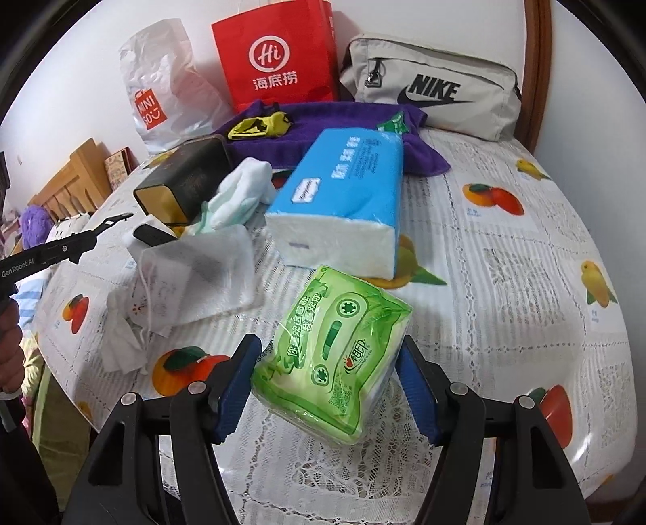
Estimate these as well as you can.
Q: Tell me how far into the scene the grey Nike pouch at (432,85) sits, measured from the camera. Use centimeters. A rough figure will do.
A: 31 cm.
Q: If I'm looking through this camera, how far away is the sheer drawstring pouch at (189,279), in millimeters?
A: 200 mm.
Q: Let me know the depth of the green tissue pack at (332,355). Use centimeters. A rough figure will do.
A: 10 cm.
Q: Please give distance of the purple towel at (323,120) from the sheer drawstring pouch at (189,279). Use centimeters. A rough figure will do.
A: 38 cm.
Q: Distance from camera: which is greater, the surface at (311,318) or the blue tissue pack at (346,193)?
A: The blue tissue pack at (346,193).
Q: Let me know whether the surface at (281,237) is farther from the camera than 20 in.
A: No.
